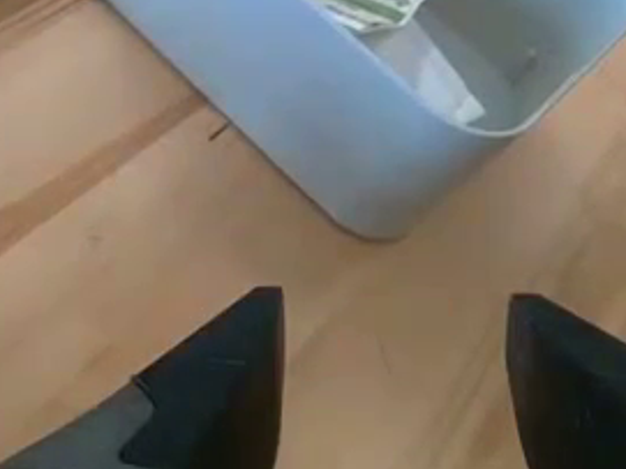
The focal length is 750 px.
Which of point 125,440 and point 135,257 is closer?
point 125,440

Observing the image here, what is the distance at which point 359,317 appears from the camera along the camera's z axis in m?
0.263

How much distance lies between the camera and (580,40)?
11.58 inches

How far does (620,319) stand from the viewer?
298mm

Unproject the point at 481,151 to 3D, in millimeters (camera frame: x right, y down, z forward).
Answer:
(50, -24, 217)

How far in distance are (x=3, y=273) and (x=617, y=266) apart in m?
0.237

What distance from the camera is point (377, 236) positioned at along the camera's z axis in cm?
27.5

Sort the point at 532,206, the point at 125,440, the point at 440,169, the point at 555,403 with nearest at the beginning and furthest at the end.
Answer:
the point at 125,440, the point at 555,403, the point at 440,169, the point at 532,206

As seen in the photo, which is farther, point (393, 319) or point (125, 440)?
point (393, 319)

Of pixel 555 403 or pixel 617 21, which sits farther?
pixel 617 21

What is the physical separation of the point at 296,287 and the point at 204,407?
7.52 inches

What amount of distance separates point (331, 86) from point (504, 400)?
0.126 meters

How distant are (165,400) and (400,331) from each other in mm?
199

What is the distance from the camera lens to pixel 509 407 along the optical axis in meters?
0.263

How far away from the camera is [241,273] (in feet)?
0.843

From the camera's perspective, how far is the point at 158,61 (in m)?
0.289

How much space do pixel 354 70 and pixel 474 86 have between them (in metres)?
0.129

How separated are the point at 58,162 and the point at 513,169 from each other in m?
0.185

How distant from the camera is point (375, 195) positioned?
252 millimetres

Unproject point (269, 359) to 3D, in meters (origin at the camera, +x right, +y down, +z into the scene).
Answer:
(-0.005, 0.014, 0.087)

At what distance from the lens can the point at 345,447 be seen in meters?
0.239

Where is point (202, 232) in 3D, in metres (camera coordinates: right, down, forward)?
(-0.038, -0.001, 0.260)

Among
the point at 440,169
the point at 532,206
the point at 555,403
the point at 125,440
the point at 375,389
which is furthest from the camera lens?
the point at 532,206
